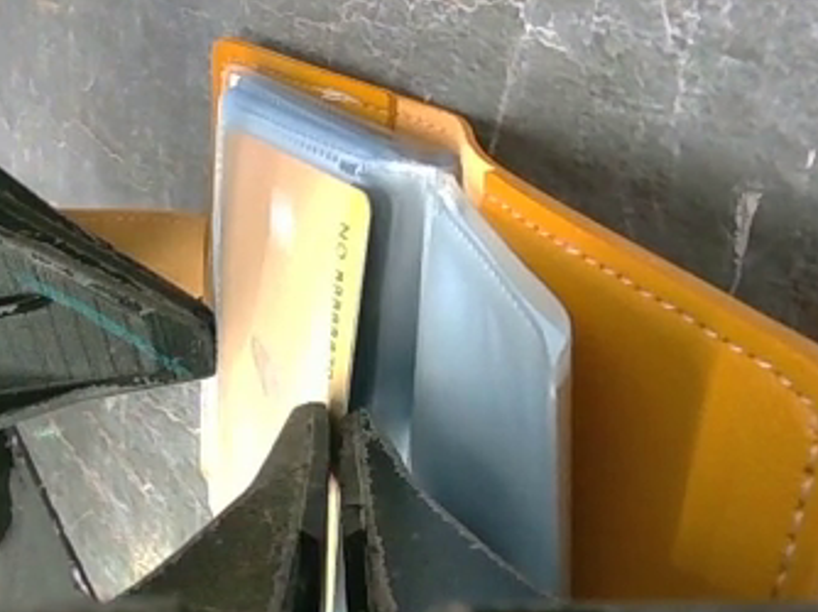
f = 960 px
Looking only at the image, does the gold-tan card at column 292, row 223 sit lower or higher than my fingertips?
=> higher
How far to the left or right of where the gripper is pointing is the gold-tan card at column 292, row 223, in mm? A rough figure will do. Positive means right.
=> -6
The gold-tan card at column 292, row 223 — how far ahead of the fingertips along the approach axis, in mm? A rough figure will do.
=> 28
